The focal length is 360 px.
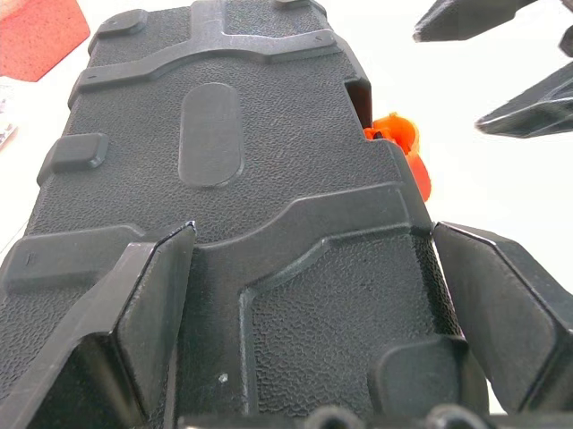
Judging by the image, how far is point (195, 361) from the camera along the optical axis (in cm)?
8.6

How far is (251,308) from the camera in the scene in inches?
3.71

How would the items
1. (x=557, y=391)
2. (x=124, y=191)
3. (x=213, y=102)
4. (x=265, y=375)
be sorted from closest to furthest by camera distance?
(x=557, y=391) → (x=265, y=375) → (x=124, y=191) → (x=213, y=102)

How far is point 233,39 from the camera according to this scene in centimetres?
16.8

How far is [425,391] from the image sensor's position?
3.12 inches

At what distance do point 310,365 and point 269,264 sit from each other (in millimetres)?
28

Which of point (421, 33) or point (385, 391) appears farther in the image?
point (421, 33)

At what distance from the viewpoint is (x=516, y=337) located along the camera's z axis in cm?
6.7

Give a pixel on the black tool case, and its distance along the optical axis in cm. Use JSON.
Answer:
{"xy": [223, 222], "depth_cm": 11.2}

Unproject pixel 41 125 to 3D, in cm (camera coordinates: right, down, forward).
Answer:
(-16.3, -6.1, 23.4)

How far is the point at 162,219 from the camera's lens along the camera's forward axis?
0.12 metres

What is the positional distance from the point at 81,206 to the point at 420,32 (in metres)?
0.15

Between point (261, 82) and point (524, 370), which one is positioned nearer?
point (524, 370)

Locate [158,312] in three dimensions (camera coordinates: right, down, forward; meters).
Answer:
(-0.026, 0.020, 0.073)

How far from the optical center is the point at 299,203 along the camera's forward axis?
0.11 metres

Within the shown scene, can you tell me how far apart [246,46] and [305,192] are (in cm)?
9.0

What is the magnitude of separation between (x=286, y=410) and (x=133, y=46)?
0.613 ft

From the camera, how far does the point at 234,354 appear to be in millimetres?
87
